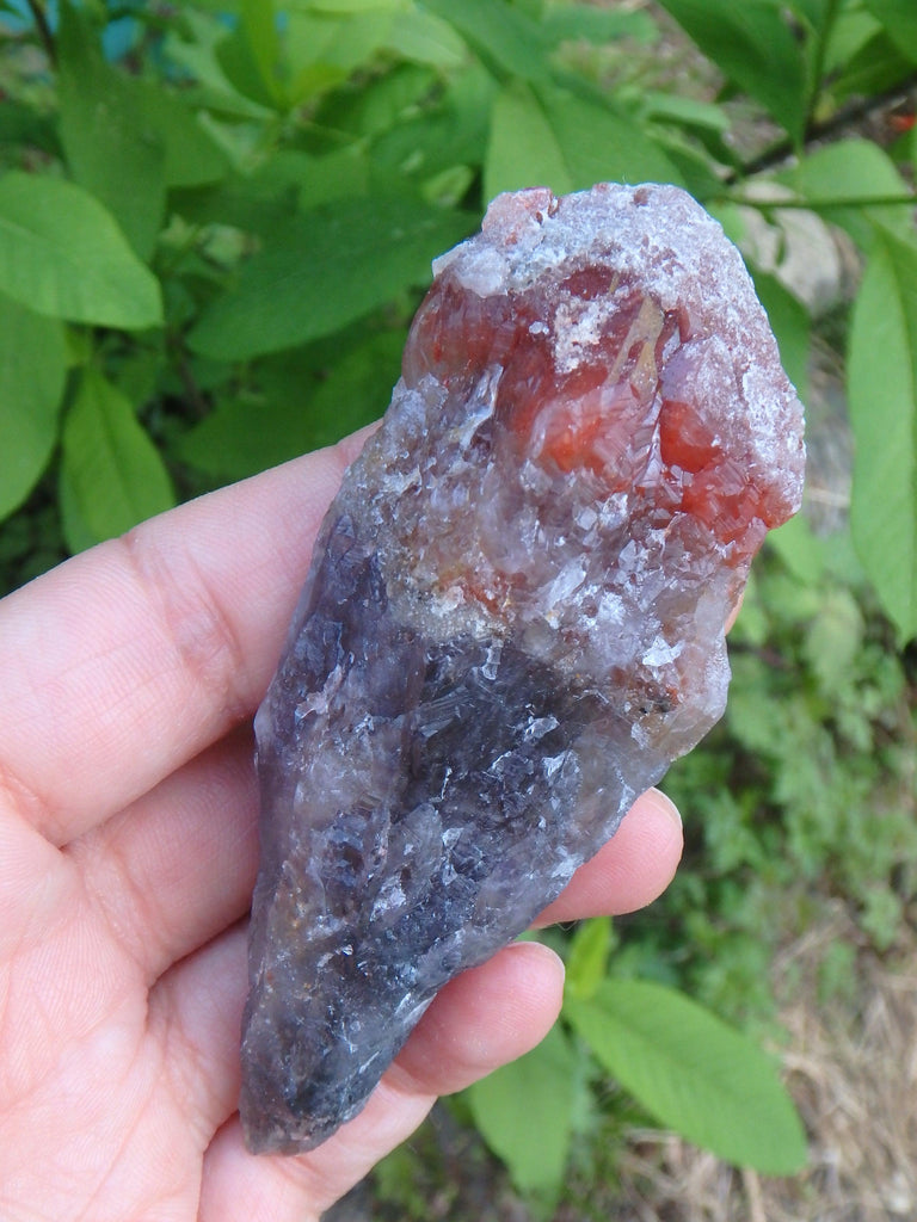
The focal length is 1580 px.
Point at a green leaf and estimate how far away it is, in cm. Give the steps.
Position in the image: (326, 273)
Edges: (192, 345), (459, 213)
Size in the image = √((459 − 192)² + (345 − 213)²) = 298 px
Actual size ≈ 6.0 cm
Depth = focal length × actual size ÷ size in the image = 1580 × 6.0 ÷ 298 = 31.8 cm
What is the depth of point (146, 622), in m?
0.29
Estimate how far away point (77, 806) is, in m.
0.29
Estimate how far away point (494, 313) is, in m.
0.24
